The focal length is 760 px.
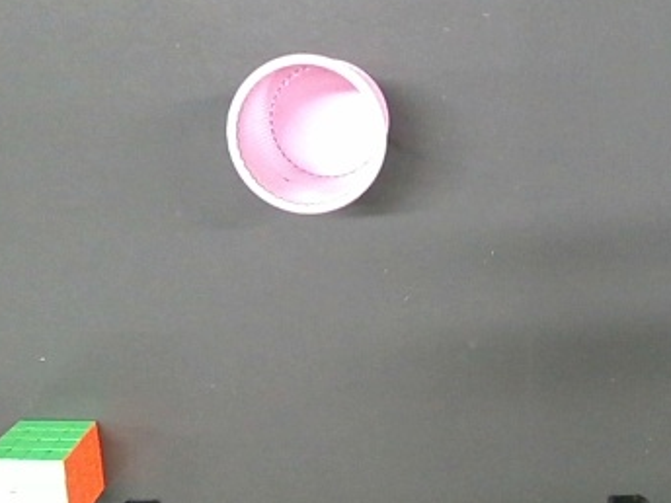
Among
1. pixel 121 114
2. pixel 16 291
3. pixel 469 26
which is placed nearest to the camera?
pixel 469 26

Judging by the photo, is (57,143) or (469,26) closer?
(469,26)

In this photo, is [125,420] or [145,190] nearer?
[145,190]

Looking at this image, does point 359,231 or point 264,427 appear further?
point 264,427

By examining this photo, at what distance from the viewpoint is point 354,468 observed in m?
0.597

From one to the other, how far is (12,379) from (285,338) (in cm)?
21.3

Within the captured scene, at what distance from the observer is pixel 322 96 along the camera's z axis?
520 millimetres

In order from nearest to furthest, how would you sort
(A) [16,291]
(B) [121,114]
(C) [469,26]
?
(C) [469,26] < (B) [121,114] < (A) [16,291]

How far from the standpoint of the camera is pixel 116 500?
628 mm

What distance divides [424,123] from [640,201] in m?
0.164

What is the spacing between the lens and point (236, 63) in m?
0.527

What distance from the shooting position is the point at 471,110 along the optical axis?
0.515 meters

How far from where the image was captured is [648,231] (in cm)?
52.0

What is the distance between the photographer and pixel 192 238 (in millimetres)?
563

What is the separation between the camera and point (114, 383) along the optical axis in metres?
0.601

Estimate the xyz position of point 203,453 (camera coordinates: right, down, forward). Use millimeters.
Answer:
(-101, 158, 608)

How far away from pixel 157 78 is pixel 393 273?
21.1 centimetres

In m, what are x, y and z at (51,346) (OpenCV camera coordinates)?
(-0.211, 0.071, 0.599)

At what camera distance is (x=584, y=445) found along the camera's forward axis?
1.865ft

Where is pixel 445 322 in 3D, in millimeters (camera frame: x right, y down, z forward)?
(83, 53, 556)

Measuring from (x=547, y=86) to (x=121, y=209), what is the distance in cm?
31.2

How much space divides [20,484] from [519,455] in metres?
0.365

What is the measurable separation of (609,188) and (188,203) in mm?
300
